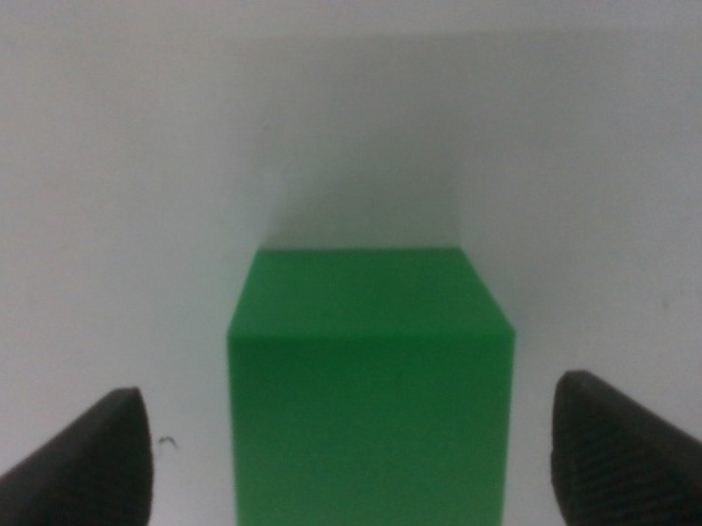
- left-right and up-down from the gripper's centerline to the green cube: Right: 0 centimetres and up: 1 centimetre.
